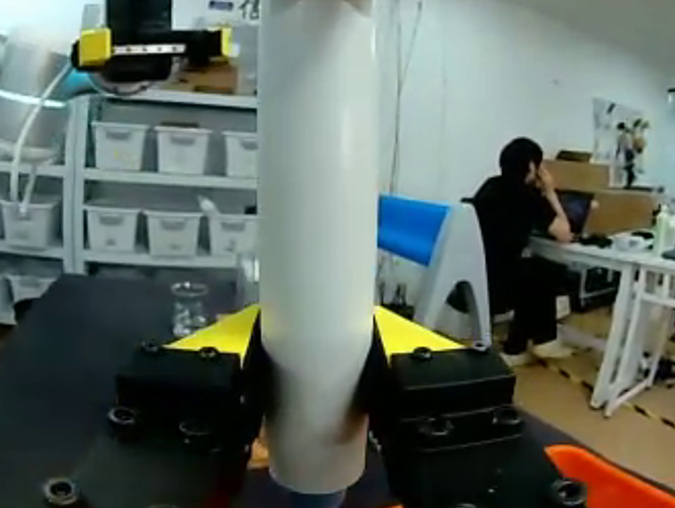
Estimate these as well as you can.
**Question:** Estimate the extra distance from the camera to the spot at pixel x=596, y=123 compared with the pipette at pixel x=321, y=145. [centimeters]
**Answer:** 370 cm

**Question:** what is distance between the spot at pixel x=596, y=76 and the pipette at pixel x=321, y=145
[centimeters]
**Answer:** 488 cm

**Question:** depth of the spot at pixel x=427, y=105
[centimeters]
**Answer:** 302 cm

**Question:** Along the viewing direction, how far away is the spot at pixel x=390, y=176, in centimeters?
**Answer:** 299 cm

**Question:** In this picture, how far from the camera is the spot at pixel x=596, y=76, in centimeters?
**Answer:** 369 cm

